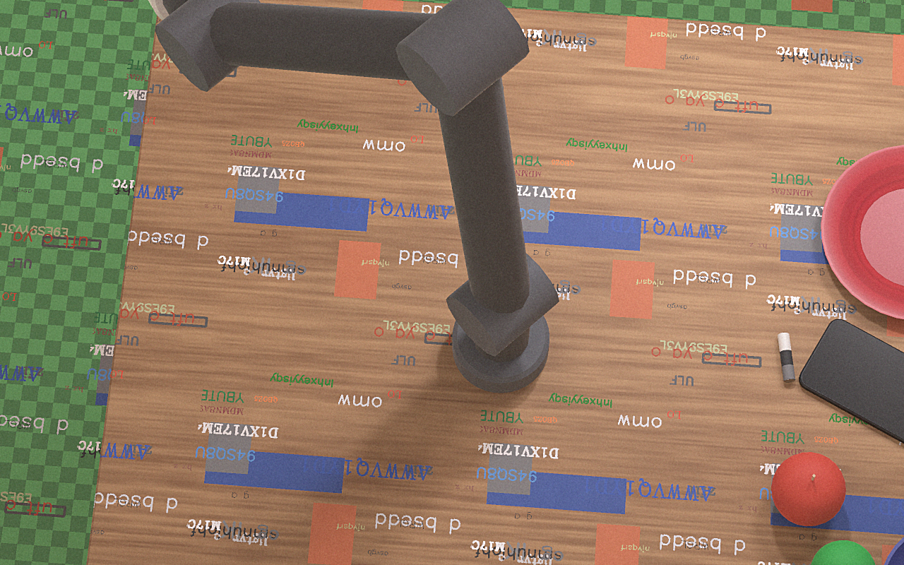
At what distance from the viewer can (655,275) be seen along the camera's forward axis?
2.49 metres

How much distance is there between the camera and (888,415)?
2.44 m

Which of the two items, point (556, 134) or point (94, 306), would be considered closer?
point (556, 134)

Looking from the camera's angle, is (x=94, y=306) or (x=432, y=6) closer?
(x=432, y=6)

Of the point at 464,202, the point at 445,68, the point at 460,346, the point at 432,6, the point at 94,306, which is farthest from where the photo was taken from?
the point at 94,306

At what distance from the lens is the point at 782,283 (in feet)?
8.17

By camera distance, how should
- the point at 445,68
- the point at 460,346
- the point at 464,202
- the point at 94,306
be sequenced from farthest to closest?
1. the point at 94,306
2. the point at 460,346
3. the point at 464,202
4. the point at 445,68

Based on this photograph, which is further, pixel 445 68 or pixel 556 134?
pixel 556 134

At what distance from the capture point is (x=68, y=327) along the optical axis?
3233 millimetres

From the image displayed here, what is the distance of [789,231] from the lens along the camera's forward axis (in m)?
2.51

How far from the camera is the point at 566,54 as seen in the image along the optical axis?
2.57m

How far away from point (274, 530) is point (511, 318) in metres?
0.29

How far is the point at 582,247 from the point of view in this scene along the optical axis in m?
2.50

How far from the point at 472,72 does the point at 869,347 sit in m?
0.65

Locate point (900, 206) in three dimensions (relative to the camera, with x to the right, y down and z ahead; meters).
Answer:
(0.407, -0.069, 2.513)

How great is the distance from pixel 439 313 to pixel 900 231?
1.390 feet

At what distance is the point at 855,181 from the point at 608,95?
240mm

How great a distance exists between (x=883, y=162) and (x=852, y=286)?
0.413 feet

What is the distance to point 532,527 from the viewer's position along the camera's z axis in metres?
2.41

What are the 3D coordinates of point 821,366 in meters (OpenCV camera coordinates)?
(0.327, 0.074, 2.454)

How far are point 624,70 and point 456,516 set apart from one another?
45.7 cm

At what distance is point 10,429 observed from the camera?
3188mm

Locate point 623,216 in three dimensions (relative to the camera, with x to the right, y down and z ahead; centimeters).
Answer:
(15.5, -6.0, 251.5)
